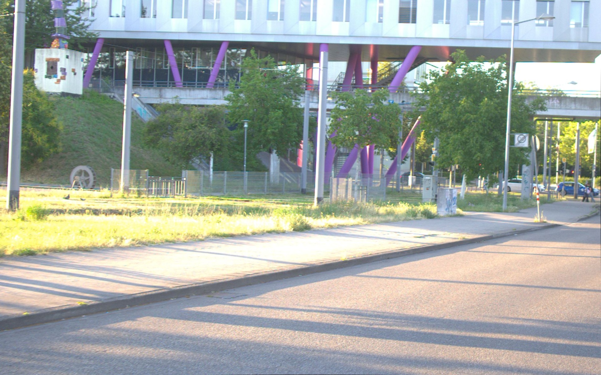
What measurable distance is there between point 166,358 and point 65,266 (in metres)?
6.02

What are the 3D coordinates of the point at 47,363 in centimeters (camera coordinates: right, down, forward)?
(-195, 139, 834)

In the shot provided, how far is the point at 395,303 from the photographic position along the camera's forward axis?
13069 millimetres

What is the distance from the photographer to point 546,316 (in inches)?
473

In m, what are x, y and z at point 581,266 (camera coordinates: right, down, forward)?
(5.07, 1.48, 19.23)

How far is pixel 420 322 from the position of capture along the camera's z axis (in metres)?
11.3

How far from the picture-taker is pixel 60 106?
2446 inches

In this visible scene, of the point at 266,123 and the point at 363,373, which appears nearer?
the point at 363,373

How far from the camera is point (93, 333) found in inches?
396

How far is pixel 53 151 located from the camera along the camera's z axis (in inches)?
2387

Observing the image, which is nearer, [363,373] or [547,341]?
[363,373]

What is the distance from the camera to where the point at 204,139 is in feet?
194

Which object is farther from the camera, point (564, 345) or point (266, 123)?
point (266, 123)

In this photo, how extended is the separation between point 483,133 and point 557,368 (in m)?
45.5

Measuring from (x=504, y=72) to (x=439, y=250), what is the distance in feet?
112

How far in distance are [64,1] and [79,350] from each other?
237 feet

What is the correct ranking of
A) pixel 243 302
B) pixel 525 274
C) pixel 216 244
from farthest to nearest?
pixel 216 244 → pixel 525 274 → pixel 243 302

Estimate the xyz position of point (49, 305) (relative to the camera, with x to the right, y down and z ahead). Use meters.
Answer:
(-2.55, 1.24, 10.95)

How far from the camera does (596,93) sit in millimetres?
69848

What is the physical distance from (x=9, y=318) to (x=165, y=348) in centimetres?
193

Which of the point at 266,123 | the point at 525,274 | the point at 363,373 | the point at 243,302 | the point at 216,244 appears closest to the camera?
the point at 363,373

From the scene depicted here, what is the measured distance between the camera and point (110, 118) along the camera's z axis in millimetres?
71554

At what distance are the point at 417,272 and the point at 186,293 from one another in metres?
5.06
